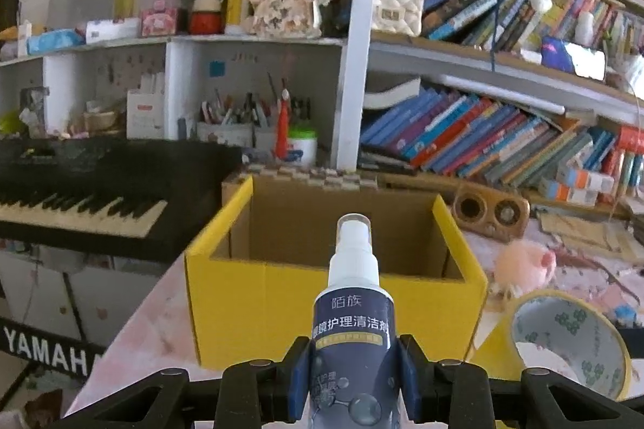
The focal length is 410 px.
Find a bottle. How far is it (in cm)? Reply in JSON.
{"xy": [353, 323], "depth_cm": 13.1}
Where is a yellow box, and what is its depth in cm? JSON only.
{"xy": [260, 307], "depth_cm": 31.2}
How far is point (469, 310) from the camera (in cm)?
31.4
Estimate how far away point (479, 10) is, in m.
0.709
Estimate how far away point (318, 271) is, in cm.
29.8
